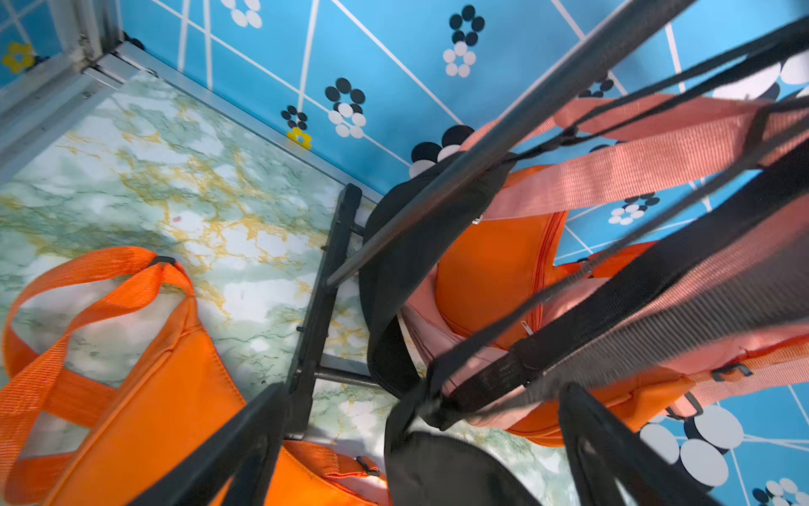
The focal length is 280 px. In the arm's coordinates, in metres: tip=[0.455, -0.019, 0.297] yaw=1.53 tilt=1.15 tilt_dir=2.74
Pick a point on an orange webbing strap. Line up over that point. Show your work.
Orange webbing strap: pixel (333, 466)
Going straight down, the gripper lands at: (242, 416)
Gap right in the image ≈ 0.090 m
Gap up in the image ≈ -0.040 m
Image right, in the arm's axes = (cos(yaw), sin(yaw)) = (cos(1.53), sin(1.53)) = (0.041, 0.999)
Image up, in the arm's axes = (-sin(yaw), cos(yaw)) = (-0.999, 0.041)
Move = gap right × image right + gap up × image up = 0.090 × (0.041, 0.999) + (-0.040) × (-0.999, 0.041) = (0.044, 0.088) m
Target = tip + move = (0.455, -0.019) + (0.044, 0.088) = (0.499, 0.069) m
Length of the move = √(0.044² + 0.088²) = 0.098 m
Lined up already (within 0.02 m)? 0.098 ≥ 0.02, so no
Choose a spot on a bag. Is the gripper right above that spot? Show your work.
Bag: pixel (150, 420)
Going straight down, the gripper lands at: (242, 416)
Gap right in the image ≈ -0.070 m
Gap up in the image ≈ -0.004 m
Image right, in the arm's axes = (cos(yaw), sin(yaw)) = (cos(1.53), sin(1.53)) = (0.041, 0.999)
Image up, in the arm's axes = (-sin(yaw), cos(yaw)) = (-0.999, 0.041)
Move = gap right × image right + gap up × image up = -0.070 × (0.041, 0.999) + (-0.004) × (-0.999, 0.041) = (0.001, -0.070) m
Target = tip + move = (0.455, -0.019) + (0.001, -0.070) = (0.456, -0.089) m
Length of the move = √(0.001² + (-0.070)²) = 0.070 m
Lined up (within 0.02 m)? 0.070 ≥ 0.02, so no
